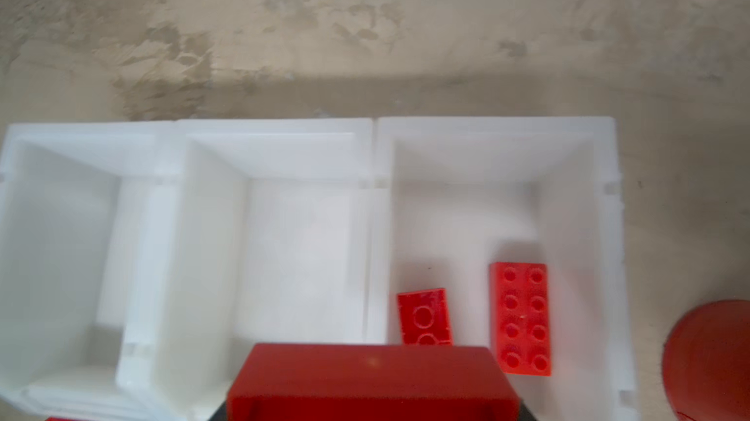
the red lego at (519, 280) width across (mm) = 35
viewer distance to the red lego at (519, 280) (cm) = 21
